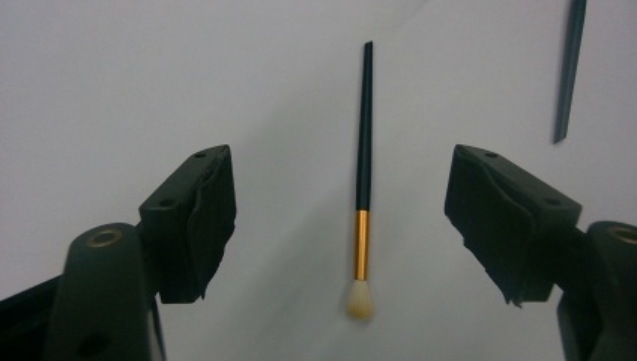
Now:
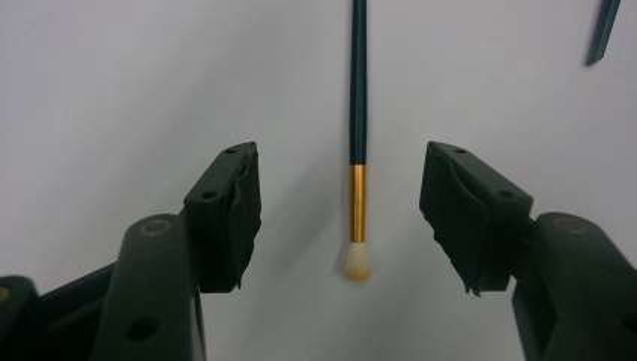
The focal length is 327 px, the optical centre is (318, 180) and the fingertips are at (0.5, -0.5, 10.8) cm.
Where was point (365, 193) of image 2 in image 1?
[369, 236]
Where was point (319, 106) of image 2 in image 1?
[330, 162]
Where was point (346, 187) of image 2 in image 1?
[351, 231]
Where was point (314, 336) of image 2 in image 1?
out of view
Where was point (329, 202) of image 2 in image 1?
[335, 243]
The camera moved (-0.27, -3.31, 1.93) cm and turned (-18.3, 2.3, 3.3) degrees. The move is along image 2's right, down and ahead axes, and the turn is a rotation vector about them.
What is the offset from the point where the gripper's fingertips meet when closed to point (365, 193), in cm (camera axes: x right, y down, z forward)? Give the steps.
Match in image 1: (369, 236)
Lens distortion: small
Corrected for the turn = (369, 236) rotated by (18.3, -2.3, -3.3) degrees = (356, 128)
Shift in y = 128 - 193 = -65 px
Pixels from centre = 128 - 180 = -52 px
Depth = (focal length * move down - pixels from centre * move ahead) / shift = (327 * (-3.31) - (-52) * 1.93) / (-65) = (-1082.37 - (-100.36)) / (-65) = -982.01 / (-65) = 15.1 cm
Right of the camera = (x - centre x) * depth / focal length = (365 - 318) * 15.1 / 327 = 2.2 cm
Down from the camera = (y - centre y) * depth / focal length = (193 - 180) * 15.1 / 327 = 0.6 cm
From the fingertips = (right, down, depth) - fingertips = (2.2, 0.6, 15.1) - (0.5, -0.5, 10.8) = (1.7, 1.1, 4.3) cm
Is that point where the fingertips would close? no
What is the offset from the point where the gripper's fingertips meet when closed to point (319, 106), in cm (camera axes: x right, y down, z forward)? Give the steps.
Match in image 1: (330, 162)
Lens distortion: small
Corrected for the turn = (330, 162) rotated by (18.3, -2.3, -3.3) degrees = (313, 51)
Shift in y = 51 - 106 = -55 px
Pixels from centre = 51 - 180 = -129 px
Depth = (focal length * move down - pixels from centre * move ahead) / shift = (327 * (-3.31) - (-129) * 1.93) / (-55) = (-1082.37 - (-248.97)) / (-55) = -833.4 / (-55) = 15.2 cm
Right of the camera = (x - centre x) * depth / focal length = (319 - 318) * 15.2 / 327 = 0.0 cm
Down from the camera = (y - centre y) * depth / focal length = (106 - 180) * 15.2 / 327 = -3.4 cm
From the fingertips = (right, down, depth) - fingertips = (0.0, -3.4, 15.2) - (0.5, -0.5, 10.8) = (-0.5, -2.9, 4.4) cm
Is that point where the fingertips would close? no
